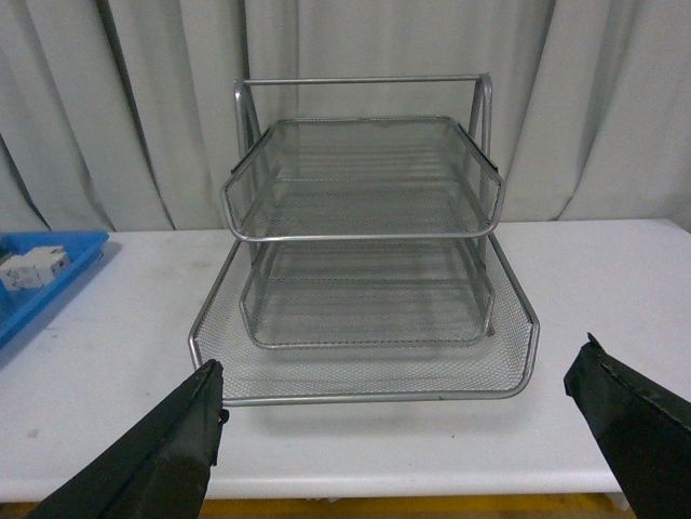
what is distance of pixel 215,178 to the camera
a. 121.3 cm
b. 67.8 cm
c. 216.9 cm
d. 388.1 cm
b
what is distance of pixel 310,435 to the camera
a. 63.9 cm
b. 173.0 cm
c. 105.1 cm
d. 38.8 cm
d
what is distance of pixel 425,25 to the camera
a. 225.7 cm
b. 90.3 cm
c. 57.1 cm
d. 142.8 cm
c
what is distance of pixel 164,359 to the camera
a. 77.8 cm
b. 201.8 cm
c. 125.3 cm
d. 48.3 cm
d
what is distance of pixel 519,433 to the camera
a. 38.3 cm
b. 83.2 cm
a
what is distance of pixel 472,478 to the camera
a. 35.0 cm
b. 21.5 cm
a
